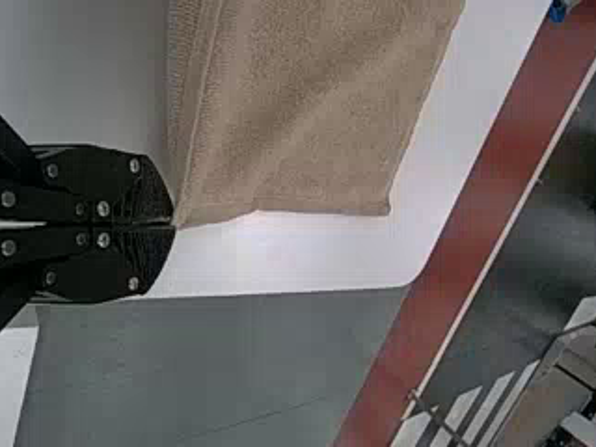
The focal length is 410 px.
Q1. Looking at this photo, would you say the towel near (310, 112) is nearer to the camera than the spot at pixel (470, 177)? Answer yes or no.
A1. Yes

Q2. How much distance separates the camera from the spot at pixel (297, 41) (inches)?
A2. Around 11.7 in

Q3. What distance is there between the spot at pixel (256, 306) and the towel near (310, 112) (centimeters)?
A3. Around 135.9 cm

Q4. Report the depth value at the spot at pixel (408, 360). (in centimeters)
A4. Around 279.7 cm

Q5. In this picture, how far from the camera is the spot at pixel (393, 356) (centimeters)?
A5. Around 262.2 cm

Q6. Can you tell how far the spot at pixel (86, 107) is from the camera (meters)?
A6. Around 0.243 m

